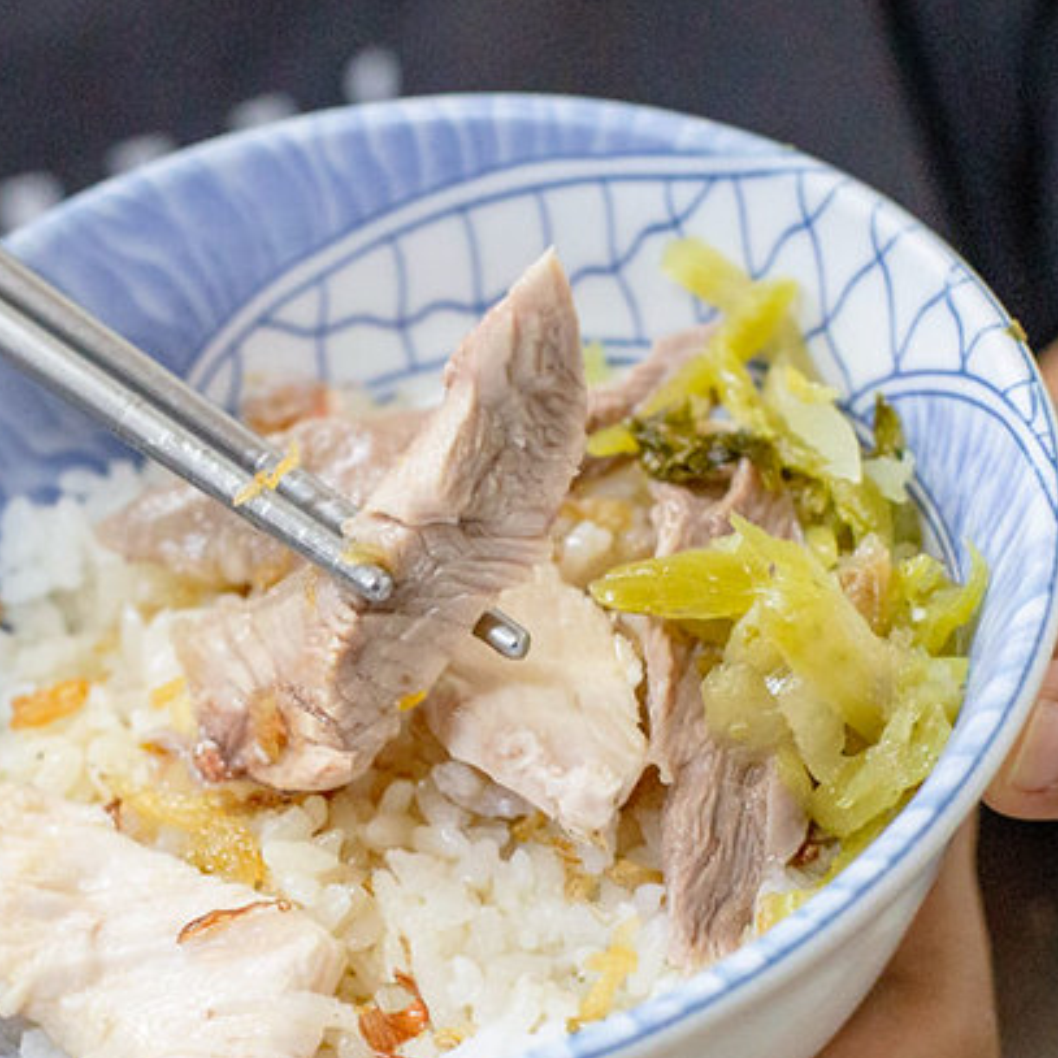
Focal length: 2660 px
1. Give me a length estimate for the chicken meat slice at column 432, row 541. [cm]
5.4 cm
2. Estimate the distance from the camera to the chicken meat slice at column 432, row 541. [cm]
24.4 cm
